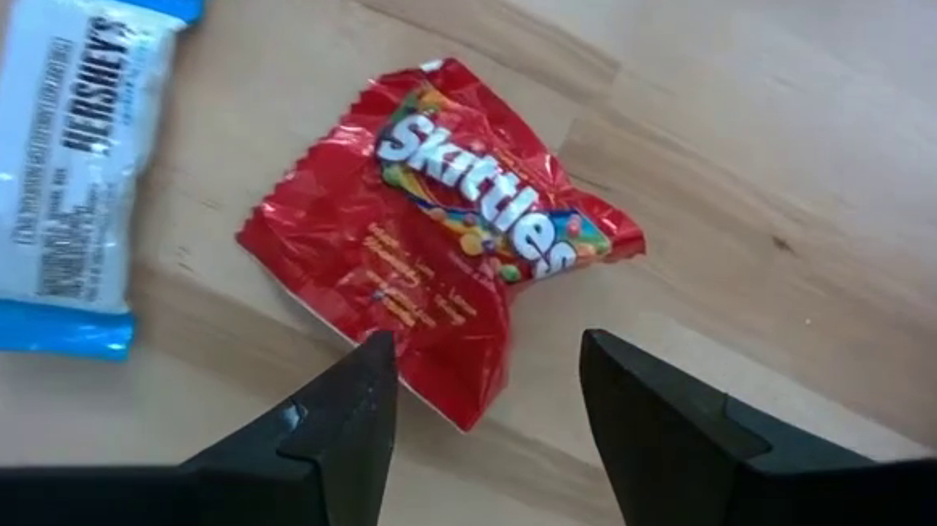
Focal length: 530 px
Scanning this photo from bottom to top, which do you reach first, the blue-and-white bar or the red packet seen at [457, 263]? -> the red packet
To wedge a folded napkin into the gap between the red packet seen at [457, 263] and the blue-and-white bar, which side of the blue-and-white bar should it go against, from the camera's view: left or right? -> right
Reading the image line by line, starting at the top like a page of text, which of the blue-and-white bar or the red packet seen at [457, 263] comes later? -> the red packet
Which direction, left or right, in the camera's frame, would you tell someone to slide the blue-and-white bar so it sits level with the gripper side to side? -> right
